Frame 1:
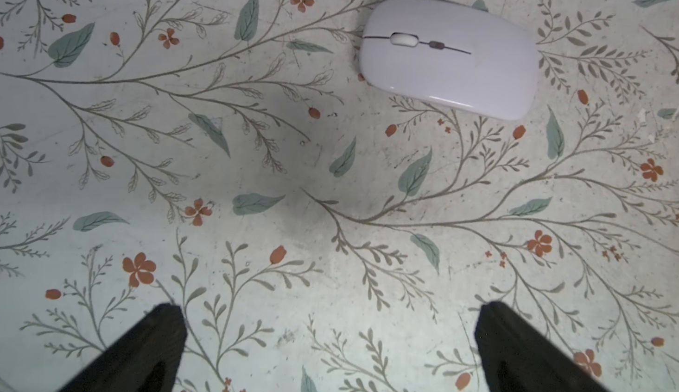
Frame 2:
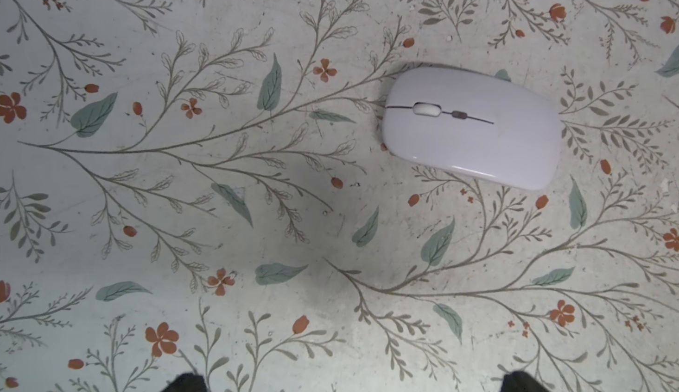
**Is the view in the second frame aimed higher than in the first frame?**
yes

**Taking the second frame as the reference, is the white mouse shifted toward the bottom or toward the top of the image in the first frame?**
toward the top

